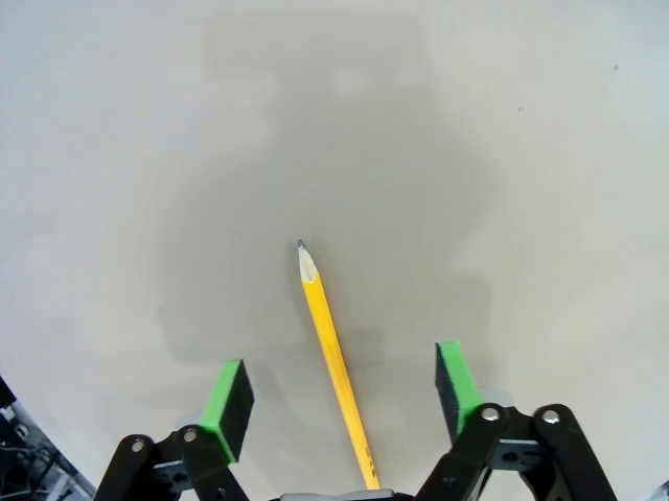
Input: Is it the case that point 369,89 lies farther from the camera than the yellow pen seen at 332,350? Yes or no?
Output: no
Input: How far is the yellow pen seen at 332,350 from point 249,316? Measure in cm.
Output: 4.0 cm
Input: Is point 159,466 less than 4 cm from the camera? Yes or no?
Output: no
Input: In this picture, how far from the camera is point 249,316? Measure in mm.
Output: 163 mm
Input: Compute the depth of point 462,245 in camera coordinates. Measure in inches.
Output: 5.9 in
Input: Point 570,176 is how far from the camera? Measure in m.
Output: 0.136 m
